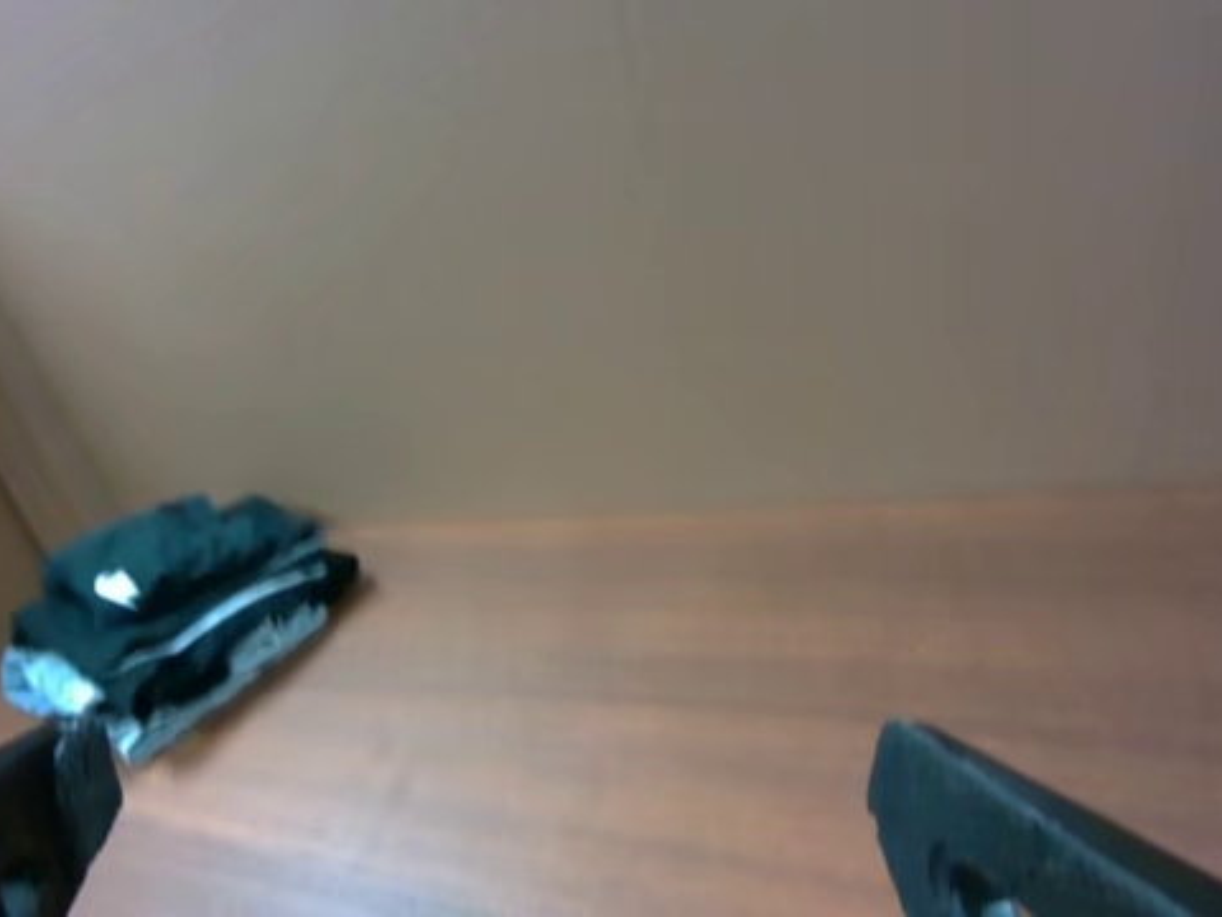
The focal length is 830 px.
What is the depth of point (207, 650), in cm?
65.1
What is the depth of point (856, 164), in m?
0.504
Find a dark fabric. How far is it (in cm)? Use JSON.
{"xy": [192, 548], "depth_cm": 70.7}
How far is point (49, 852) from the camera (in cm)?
8.4
